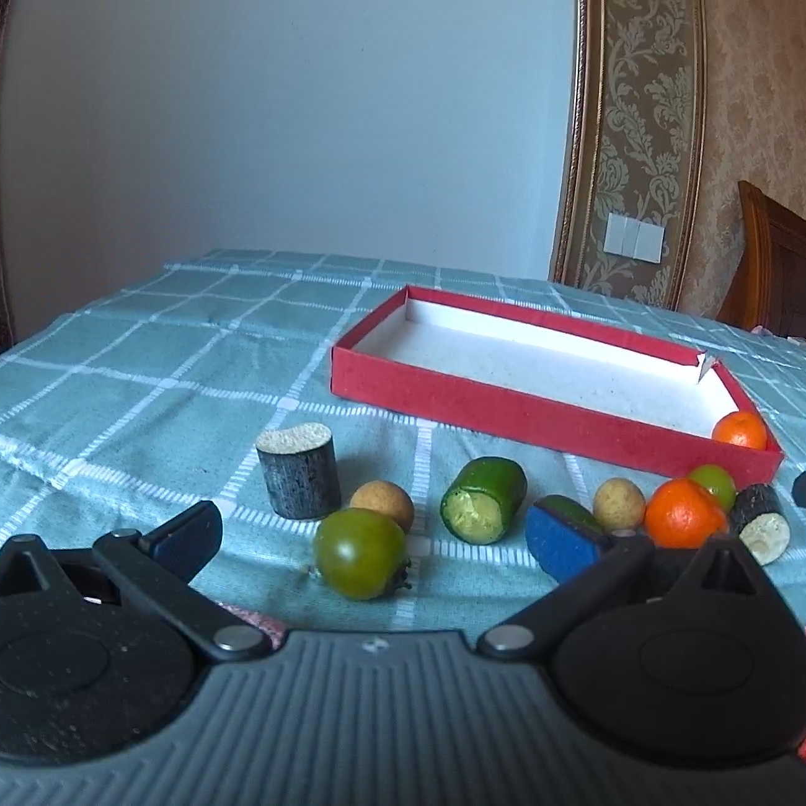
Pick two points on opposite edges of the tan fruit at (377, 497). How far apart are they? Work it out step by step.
Real size ≈ 2.6 cm
Edge pixels: (358, 489), (413, 514)
Size in the image = sqrt((413 - 358)^2 + (514 - 489)^2) = 60 px
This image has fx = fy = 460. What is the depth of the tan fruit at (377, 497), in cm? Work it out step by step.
Distance from the camera = focal length * real size / size in the image = 460 * 2.6 / 60 = 19.9 cm
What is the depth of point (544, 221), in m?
0.891
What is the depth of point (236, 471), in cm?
22.8
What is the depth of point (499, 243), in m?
0.925
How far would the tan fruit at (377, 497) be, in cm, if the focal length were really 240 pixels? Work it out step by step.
Distance from the camera = focal length * real size / size in the image = 240 * 2.6 / 60 = 10.4 cm
